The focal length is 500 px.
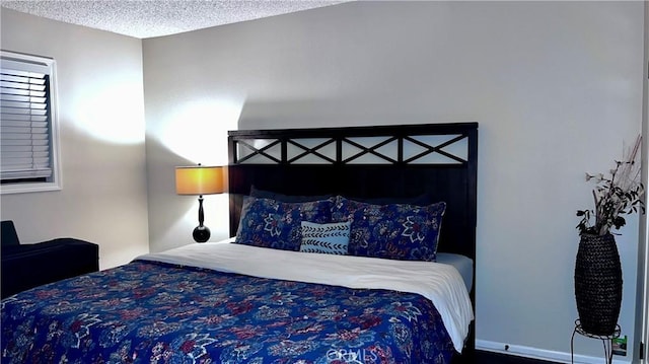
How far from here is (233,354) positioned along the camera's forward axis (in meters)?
1.72

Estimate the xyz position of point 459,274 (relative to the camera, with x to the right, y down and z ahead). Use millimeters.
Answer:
(798, 544, 2951)

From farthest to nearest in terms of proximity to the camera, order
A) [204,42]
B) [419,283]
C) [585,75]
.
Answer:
[204,42] → [585,75] → [419,283]

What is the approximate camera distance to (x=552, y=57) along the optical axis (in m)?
3.10

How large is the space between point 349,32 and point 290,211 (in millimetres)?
1391

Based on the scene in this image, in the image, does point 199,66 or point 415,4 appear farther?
point 199,66

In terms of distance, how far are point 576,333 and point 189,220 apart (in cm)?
322

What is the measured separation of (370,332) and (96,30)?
12.3 ft

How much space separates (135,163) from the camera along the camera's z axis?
472 cm

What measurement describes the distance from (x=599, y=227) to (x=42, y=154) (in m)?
4.00

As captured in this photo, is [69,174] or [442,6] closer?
[442,6]

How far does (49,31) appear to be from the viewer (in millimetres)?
3980

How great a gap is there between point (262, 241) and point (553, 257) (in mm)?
1905

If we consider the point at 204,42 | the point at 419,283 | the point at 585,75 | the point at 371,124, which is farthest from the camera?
the point at 204,42

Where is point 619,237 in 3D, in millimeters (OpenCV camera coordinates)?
(1767, 334, 3004)

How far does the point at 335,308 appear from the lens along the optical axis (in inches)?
85.0

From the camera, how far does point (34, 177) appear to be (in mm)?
3957

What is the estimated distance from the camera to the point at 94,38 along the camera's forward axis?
170 inches

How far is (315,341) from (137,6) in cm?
299

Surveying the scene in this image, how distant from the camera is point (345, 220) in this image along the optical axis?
3.31 m

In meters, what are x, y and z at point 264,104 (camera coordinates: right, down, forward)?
(-0.50, -0.63, 4.11)

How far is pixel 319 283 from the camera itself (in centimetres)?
257

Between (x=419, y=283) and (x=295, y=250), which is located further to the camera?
(x=295, y=250)
